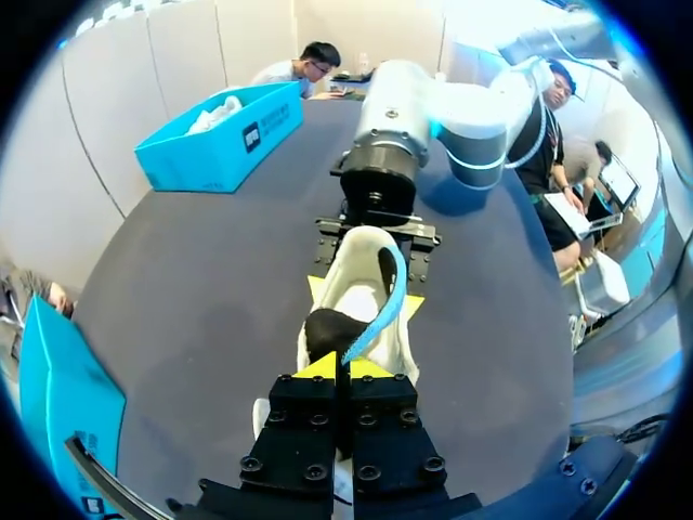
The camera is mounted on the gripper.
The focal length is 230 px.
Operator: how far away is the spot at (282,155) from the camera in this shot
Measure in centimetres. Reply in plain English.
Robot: The distance between the lens and the spot at (282,155) is 46.7 centimetres.
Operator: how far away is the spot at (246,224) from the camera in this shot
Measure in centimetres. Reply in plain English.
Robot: The distance between the lens and the spot at (246,224) is 34.2 centimetres.
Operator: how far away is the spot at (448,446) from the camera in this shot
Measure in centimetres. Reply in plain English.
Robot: The distance between the lens and the spot at (448,446) is 16.8 centimetres.
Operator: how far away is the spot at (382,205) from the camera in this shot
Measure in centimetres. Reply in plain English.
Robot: The distance between the lens and the spot at (382,205) is 20.7 centimetres.
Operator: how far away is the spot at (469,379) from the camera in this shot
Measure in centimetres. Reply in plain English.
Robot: The distance between the lens and the spot at (469,379) is 21.0 centimetres.
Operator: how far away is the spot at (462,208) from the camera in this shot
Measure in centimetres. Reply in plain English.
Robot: The distance between the lens and the spot at (462,208) is 36.9 centimetres.
